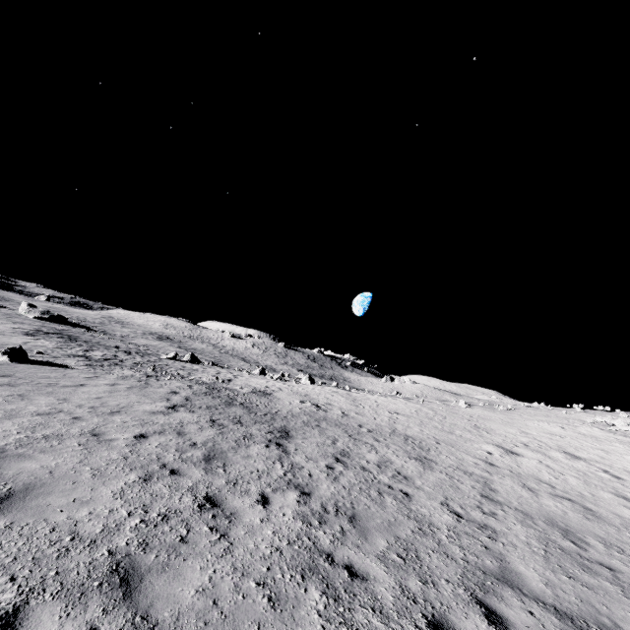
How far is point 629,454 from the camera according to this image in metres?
15.4

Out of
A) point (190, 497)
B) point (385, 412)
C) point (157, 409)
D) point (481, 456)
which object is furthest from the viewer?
point (385, 412)

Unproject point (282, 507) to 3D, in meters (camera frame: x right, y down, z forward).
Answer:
(-0.66, 3.84, 6.28)

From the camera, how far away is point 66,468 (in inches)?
234

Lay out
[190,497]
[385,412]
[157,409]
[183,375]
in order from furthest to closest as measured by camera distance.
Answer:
1. [183,375]
2. [385,412]
3. [157,409]
4. [190,497]

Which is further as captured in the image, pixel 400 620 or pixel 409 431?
pixel 409 431

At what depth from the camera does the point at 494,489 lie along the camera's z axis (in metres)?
9.88

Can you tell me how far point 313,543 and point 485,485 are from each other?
7.47 metres

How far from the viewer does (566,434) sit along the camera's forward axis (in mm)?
18344

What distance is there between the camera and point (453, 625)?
418 cm

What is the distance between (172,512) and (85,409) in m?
6.51

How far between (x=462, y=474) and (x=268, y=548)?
8421 millimetres

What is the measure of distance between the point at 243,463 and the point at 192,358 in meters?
40.6

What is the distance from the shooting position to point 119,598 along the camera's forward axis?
350 centimetres

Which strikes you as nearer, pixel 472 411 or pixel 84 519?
pixel 84 519

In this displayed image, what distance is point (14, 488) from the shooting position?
4.96 metres

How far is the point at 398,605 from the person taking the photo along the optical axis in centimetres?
432

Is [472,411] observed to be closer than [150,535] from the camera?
No

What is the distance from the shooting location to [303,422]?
47.3 ft

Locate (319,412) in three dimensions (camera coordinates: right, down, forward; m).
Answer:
(0.25, 5.45, 17.52)

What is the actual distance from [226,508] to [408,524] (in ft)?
12.6

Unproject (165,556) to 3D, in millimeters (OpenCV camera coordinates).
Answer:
(-2023, 3279, 4273)

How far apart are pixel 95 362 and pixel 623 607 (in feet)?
84.4
